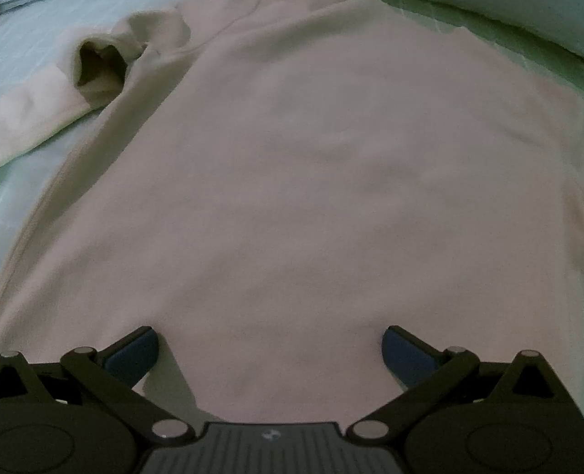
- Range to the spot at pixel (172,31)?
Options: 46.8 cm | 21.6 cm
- 21.6 cm
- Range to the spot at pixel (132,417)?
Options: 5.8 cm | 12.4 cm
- 5.8 cm
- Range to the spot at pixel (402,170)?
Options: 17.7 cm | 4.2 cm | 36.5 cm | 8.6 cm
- 17.7 cm
